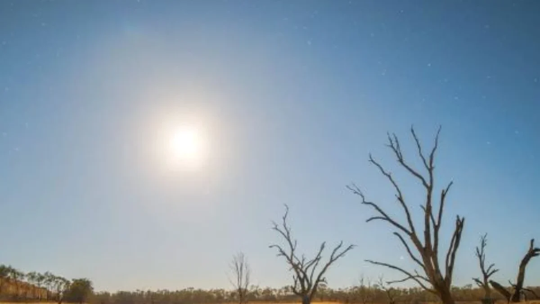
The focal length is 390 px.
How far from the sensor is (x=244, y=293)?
1794 inches

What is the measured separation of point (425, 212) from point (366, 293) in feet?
255

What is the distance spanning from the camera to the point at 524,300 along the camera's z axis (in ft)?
41.3

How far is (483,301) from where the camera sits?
2102 centimetres

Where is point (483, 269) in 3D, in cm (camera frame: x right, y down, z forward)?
(996, 549, 1836)

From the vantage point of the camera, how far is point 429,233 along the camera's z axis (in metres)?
6.07

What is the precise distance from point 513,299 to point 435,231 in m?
7.76

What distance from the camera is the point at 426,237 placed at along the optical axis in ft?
19.9

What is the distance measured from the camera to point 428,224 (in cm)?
613

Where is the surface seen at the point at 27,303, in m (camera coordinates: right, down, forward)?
(-43.77, 27.39, 70.94)

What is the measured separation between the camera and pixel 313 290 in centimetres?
2458

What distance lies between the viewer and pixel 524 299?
488 inches

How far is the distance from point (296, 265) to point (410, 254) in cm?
2018

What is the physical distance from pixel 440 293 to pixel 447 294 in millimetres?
104

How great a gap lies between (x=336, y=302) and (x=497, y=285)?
70.5 metres

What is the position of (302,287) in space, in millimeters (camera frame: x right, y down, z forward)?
(2033, 8557, 24812)

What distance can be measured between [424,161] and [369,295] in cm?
7154

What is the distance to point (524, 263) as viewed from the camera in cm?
1024
